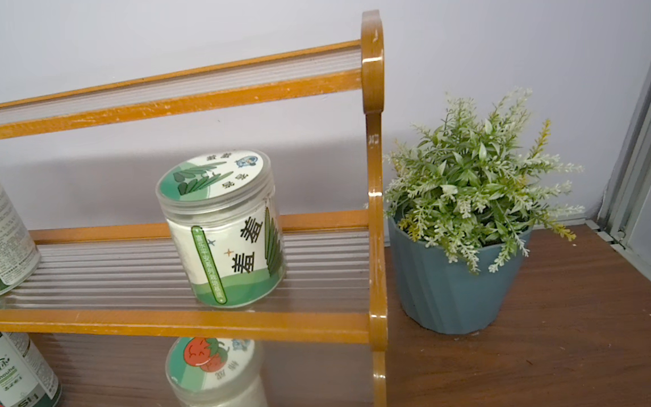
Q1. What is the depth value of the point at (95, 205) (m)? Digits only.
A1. 0.555

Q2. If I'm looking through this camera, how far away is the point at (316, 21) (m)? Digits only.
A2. 0.485

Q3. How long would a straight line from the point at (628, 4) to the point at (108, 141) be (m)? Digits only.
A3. 0.654

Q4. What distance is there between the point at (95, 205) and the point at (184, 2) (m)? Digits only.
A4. 0.309

